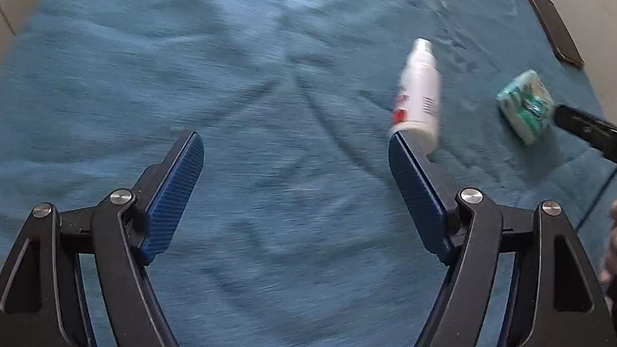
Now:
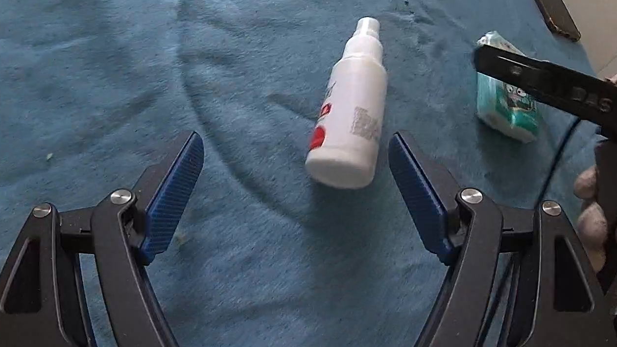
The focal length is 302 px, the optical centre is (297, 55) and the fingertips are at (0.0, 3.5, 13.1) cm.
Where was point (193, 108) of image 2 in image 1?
[303, 95]
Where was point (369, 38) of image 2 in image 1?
[426, 54]
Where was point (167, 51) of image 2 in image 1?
[278, 52]
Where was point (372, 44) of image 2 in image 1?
[429, 58]
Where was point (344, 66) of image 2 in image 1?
[412, 71]
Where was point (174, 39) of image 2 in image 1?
[282, 44]
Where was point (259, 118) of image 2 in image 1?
[351, 106]
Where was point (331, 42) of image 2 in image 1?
[394, 56]
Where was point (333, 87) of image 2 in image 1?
[407, 84]
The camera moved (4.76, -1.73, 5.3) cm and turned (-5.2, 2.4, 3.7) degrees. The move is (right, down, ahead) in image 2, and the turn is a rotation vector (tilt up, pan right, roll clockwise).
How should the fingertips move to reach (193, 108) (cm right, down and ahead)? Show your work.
Same point in image 1: (303, 95)
Lens distortion: small
With the camera's turn undone = (303, 95) rotated by (5.2, -2.4, -3.7) degrees = (292, 67)
Parallax in x = 292 - 193 = 99 px
Pixels from centre = 292 - 297 = -5 px
Depth = (focal length * move right - pixels from centre * move ahead) / parallax = (302 * 4.76 - (-5) * 5.3) / 99 = (1437.52 - (-26.5)) / 99 = 1464.02 / 99 = 14.8 cm
Right of the camera ≈ -5.4 cm
Down from the camera ≈ 2.8 cm
Offset = (right, down, depth) - fingertips = (-5.4, 2.8, 14.8) - (0.0, 3.5, 13.1) = (-5.4, -0.7, 1.7) cm
Is that point where the fingertips would close? no
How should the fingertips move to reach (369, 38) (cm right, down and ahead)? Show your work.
Same point in image 1: (426, 54)
Lens distortion: too large to triangulate
Depth by eye ≈ 15.8 cm
Right of the camera = (x - centre x) * depth / focal length = (369 - 297) * 15.8 / 302 = 3.8 cm
Down from the camera = (y - centre y) * depth / focal length = (38 - 55) * 15.8 / 302 = -0.9 cm
Offset = (right, down, depth) - fingertips = (3.8, -0.9, 15.8) - (0.0, 3.5, 13.1) = (3.8, -4.4, 2.7) cm
Is that point where the fingertips would close? no
